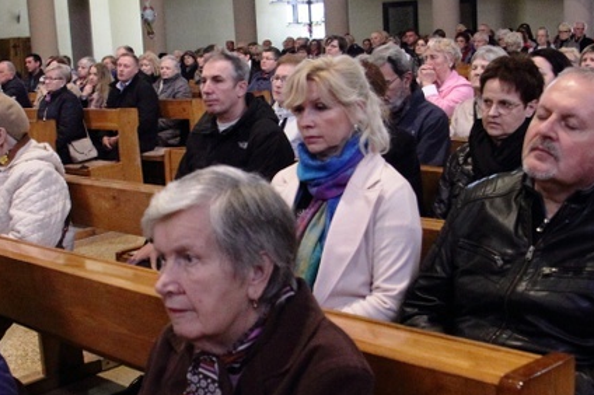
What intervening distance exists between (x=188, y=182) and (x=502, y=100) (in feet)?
7.03

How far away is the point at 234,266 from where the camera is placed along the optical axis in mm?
1581

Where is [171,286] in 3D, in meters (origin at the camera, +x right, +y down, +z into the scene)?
(-0.22, 0.16, 1.58)

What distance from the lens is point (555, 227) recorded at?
7.18ft

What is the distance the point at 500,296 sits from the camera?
87.4 inches

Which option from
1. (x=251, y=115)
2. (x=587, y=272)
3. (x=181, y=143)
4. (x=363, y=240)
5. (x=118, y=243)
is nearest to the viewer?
(x=587, y=272)

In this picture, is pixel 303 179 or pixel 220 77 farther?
pixel 220 77

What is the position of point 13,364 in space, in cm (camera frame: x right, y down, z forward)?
(-139, 82, 436)

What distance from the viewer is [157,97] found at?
8434mm

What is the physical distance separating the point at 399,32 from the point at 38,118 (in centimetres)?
1690

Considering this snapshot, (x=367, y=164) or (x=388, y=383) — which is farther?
(x=367, y=164)

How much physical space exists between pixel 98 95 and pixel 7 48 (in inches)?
639

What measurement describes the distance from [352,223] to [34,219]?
1671mm

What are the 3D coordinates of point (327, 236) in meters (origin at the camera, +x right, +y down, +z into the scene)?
(0.09, 0.11, 2.58)

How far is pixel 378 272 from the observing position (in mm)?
2525

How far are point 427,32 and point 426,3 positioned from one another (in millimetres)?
751

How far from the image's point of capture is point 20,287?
2.84 metres

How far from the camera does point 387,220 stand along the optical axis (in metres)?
2.52

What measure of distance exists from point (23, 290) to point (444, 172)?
5.94ft

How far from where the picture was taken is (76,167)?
733cm

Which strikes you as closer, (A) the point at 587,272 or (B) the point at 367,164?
(A) the point at 587,272

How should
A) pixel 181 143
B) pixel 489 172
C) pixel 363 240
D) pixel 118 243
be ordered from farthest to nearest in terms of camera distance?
pixel 181 143 > pixel 118 243 > pixel 489 172 > pixel 363 240

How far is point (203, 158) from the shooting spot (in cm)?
440
